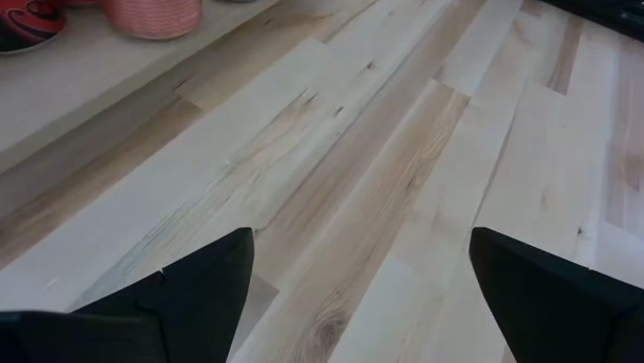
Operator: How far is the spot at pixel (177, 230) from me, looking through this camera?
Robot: About 21.7 cm.
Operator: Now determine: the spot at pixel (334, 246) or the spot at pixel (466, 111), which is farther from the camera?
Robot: The spot at pixel (466, 111).
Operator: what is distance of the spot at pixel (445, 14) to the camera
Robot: About 42.7 cm.
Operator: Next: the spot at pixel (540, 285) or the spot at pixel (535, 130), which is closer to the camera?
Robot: The spot at pixel (540, 285).
